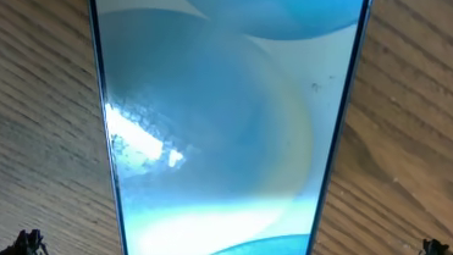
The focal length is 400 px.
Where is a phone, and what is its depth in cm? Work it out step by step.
Pixel: (227, 138)
Edges: (105, 128), (338, 137)
Size in pixels = √((338 − 105)² + (137 − 128)²) = 233 px
True size ≈ 7.6 cm
Depth = focal length × true size ÷ size in pixels = 400 × 7.6 ÷ 233 = 13.0 cm
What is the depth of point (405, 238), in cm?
17.0
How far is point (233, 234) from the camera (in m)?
0.15
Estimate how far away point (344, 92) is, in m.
0.12
